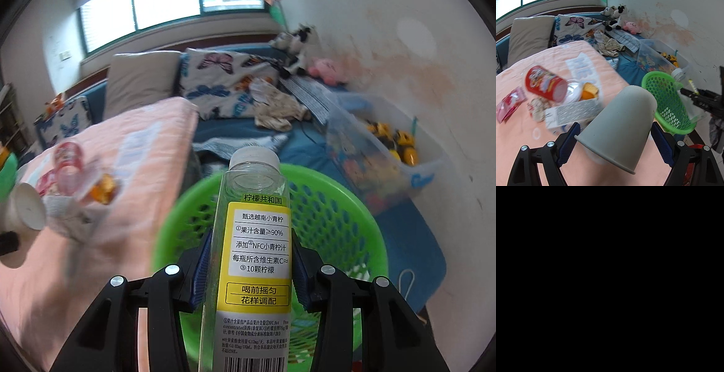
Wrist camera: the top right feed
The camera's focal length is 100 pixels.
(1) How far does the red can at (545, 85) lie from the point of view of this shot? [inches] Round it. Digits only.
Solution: 7
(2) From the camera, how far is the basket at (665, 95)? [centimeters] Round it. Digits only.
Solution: 45
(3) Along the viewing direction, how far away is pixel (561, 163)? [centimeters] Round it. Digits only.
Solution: 6
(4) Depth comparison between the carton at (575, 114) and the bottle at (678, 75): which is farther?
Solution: bottle
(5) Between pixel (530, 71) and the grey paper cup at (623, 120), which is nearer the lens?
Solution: grey paper cup at (623, 120)
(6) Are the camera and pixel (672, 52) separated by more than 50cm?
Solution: Yes.
